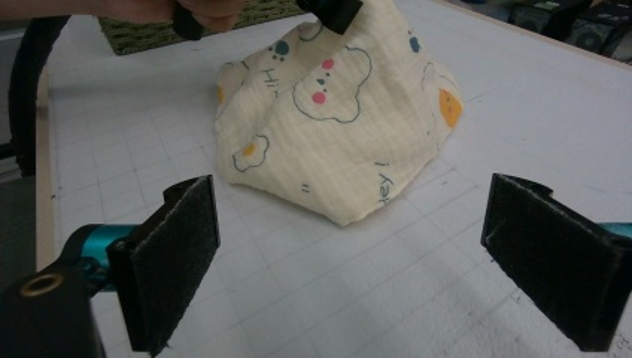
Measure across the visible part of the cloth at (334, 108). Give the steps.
Physical size: about 14.6 cm
Endpoints: (248, 186), (416, 36)
Apparent size = sqrt((416 - 248)^2 + (186 - 36)^2) = 225 px
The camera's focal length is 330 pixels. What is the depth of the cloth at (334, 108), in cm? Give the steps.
Depth = focal length * physical size / apparent size = 330 * 14.6 / 225 = 21.4 cm
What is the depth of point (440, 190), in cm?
21.0
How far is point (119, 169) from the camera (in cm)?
22.8
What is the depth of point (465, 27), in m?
0.41
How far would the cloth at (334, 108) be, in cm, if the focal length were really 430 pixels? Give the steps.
Depth = focal length * physical size / apparent size = 430 * 14.6 / 225 = 27.9 cm
